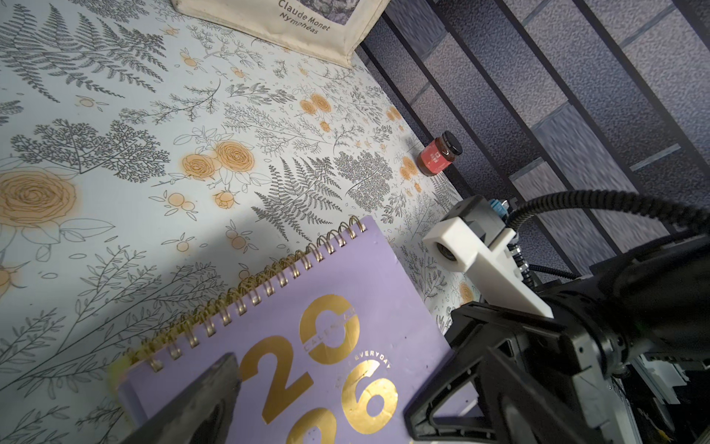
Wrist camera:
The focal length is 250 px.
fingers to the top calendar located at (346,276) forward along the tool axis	6.7 centimeters.
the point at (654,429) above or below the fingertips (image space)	Below.
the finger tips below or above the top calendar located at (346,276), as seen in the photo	Below.
